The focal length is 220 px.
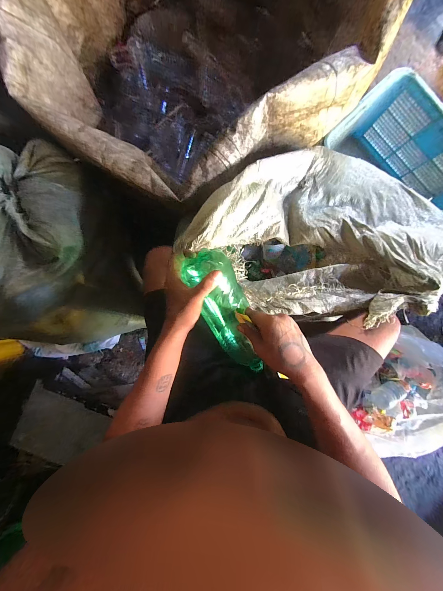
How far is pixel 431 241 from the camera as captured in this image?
0.521 meters

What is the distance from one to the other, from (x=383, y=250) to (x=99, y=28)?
52.64 inches

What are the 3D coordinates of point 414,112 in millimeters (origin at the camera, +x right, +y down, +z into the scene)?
(675, -638, 762)

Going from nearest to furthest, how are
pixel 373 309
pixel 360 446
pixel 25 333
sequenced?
pixel 360 446 → pixel 373 309 → pixel 25 333

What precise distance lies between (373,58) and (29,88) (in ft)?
2.768

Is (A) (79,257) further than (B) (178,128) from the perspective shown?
No

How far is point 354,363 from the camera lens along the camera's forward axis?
50.2 cm

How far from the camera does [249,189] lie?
535 mm

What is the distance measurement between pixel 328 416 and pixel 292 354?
0.320ft

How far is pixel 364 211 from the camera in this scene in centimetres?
60.5

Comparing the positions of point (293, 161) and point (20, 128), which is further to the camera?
point (20, 128)

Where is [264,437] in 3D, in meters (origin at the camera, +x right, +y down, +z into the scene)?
(0.075, 0.248, 0.380)

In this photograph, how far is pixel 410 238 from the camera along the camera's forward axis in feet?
1.724

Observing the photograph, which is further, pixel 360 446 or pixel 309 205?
pixel 309 205

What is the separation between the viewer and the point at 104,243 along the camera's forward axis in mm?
728

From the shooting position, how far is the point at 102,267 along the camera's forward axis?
29.25 inches

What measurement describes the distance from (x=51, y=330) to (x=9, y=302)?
18.2cm

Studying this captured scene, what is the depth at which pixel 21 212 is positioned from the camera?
2.013ft

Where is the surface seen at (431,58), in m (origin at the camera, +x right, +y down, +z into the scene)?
(0.971, -1.094, 1.007)

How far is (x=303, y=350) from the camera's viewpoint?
0.324 meters

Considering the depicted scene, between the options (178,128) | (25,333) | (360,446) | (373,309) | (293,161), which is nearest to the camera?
(360,446)

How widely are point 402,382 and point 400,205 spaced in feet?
2.282

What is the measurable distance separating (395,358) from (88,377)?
131.7 centimetres
